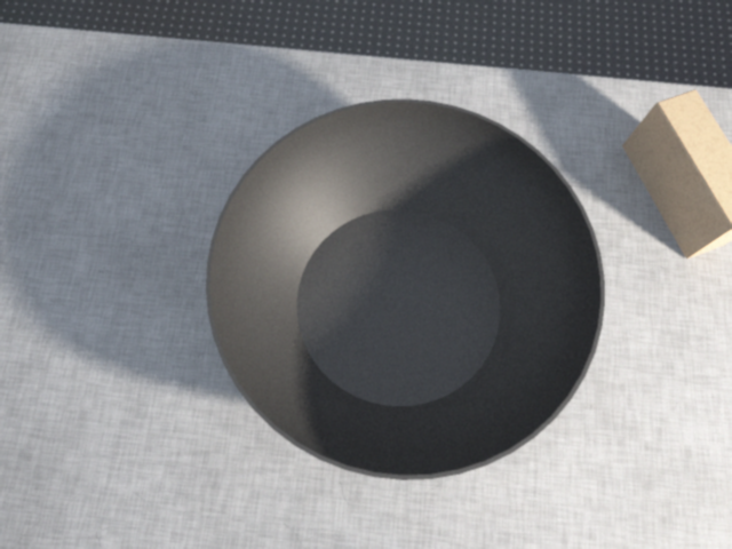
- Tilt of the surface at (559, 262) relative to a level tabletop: 60°
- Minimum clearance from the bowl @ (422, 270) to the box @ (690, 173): 0.073 meters
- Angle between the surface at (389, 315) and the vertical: 90°
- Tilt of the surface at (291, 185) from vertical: 31°
